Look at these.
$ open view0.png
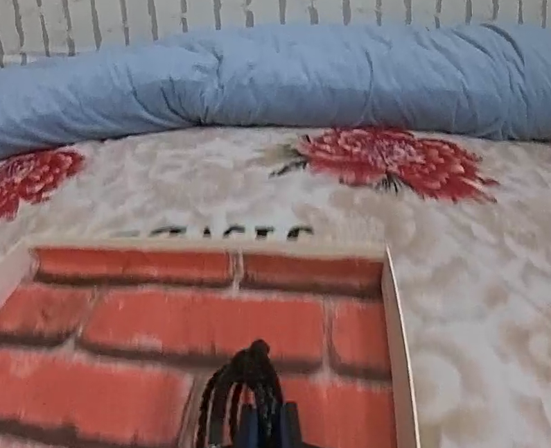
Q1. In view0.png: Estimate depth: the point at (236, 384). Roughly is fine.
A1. That's 14 cm.

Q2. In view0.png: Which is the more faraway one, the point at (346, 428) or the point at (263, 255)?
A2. The farther one is the point at (263, 255).

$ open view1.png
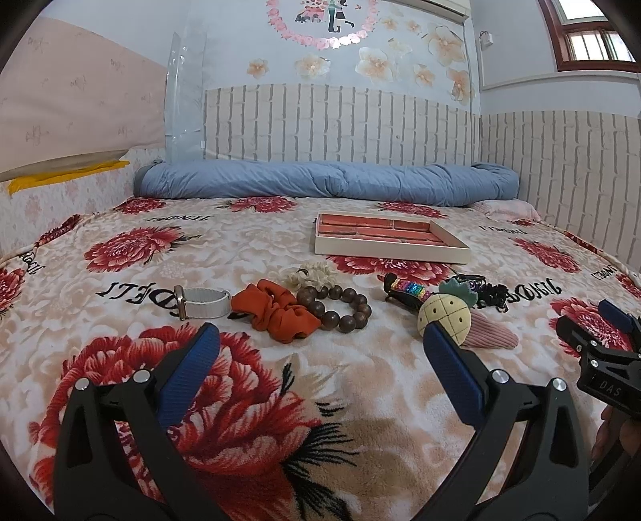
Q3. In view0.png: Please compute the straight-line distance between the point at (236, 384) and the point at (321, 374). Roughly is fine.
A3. Just about 13 cm.

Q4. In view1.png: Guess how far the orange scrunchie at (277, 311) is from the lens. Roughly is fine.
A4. 25 cm from the camera.

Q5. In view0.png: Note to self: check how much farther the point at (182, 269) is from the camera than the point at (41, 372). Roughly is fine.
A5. It's 10 cm farther away.

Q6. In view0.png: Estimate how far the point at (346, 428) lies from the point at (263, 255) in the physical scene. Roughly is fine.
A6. Approximately 16 cm.

